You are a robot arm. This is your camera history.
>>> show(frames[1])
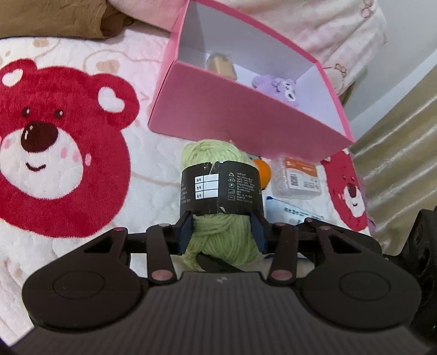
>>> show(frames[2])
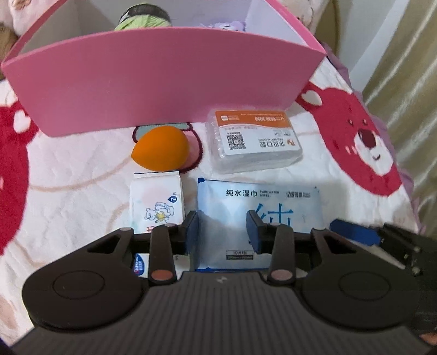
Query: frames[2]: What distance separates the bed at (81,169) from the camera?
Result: About 16.2 cm.
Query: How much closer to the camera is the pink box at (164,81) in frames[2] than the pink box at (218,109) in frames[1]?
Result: 5.0 cm.
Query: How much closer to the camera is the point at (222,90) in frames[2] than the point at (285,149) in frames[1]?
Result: 11.2 cm.
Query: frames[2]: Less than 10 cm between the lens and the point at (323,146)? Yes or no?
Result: No.
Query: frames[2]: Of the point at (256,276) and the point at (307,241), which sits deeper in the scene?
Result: The point at (307,241).
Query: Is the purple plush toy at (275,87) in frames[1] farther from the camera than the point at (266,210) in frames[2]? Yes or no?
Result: Yes.
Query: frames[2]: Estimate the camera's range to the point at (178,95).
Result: About 17.0 cm.
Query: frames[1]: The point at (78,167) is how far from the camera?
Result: About 16.8 cm.
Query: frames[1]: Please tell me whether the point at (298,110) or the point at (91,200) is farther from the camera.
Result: The point at (298,110).
